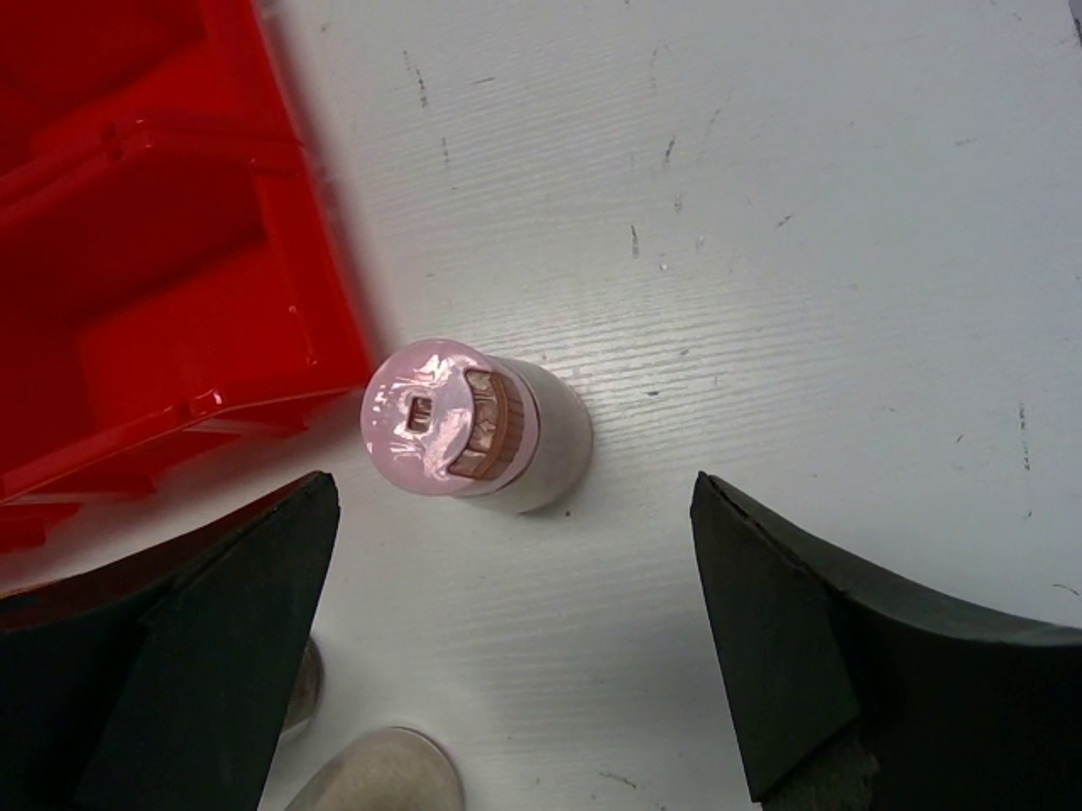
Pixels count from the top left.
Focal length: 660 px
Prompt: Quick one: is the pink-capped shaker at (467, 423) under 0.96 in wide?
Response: no

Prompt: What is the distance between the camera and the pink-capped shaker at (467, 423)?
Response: About 18.9 cm from the camera.

